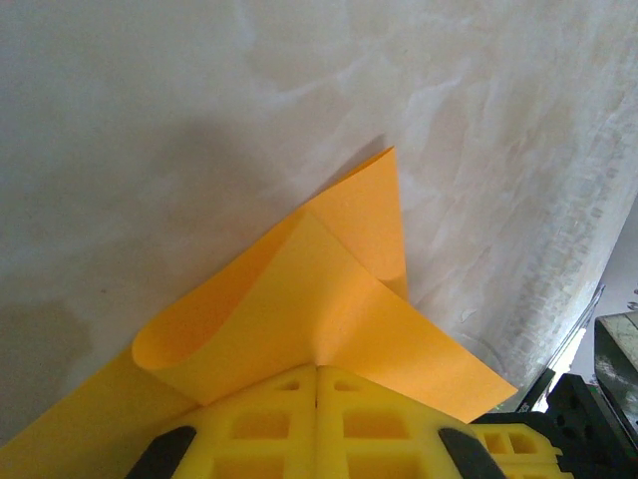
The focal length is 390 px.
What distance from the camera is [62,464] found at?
0.180 ft

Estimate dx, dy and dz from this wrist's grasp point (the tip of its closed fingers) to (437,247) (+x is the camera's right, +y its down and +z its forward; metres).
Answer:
(0.037, -0.033, 0.025)

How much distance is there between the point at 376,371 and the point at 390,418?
36mm

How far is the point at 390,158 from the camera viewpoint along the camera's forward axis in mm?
83

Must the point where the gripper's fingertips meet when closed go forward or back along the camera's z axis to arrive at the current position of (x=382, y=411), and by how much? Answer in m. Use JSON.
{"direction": "back", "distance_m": 0.022}

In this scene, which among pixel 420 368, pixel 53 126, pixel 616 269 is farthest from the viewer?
pixel 616 269

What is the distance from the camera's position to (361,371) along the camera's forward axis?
10.3 centimetres

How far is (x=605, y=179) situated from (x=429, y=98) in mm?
267

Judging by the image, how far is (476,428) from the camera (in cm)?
18.9

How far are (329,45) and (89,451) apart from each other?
0.072 metres

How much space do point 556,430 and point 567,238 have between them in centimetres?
13.2

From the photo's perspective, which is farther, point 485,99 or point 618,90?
point 618,90

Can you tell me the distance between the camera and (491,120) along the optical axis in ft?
0.372

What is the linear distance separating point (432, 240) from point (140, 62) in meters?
0.091

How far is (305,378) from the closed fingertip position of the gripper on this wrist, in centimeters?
1.3

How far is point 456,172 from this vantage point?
109 millimetres

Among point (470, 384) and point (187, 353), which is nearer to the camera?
point (187, 353)

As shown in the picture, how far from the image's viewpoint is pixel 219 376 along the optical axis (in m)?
0.069

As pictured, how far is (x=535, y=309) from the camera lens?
0.269m

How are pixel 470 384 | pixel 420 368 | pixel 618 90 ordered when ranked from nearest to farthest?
pixel 420 368 < pixel 470 384 < pixel 618 90

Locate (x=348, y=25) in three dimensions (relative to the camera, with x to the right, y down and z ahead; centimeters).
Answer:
(0.6, -3.5, 6.4)

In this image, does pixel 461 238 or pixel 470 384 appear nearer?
pixel 461 238

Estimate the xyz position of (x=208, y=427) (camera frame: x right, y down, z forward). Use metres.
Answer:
(-0.017, 0.030, 0.064)

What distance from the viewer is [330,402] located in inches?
2.85

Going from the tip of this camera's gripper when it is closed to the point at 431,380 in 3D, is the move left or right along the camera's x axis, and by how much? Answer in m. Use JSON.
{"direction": "right", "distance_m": 0.038}

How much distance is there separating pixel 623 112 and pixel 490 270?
165 mm

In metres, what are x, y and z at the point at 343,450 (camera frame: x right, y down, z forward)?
(0.005, 0.031, 0.058)
